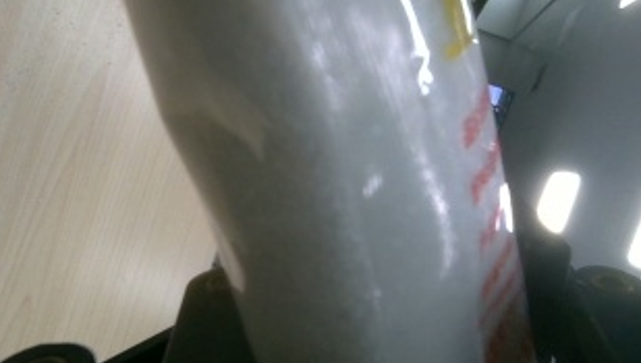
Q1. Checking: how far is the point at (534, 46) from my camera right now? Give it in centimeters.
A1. 378.6

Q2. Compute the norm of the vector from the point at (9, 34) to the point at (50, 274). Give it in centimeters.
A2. 15.8

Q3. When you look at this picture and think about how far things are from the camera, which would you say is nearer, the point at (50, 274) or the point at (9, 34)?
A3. point at (9, 34)

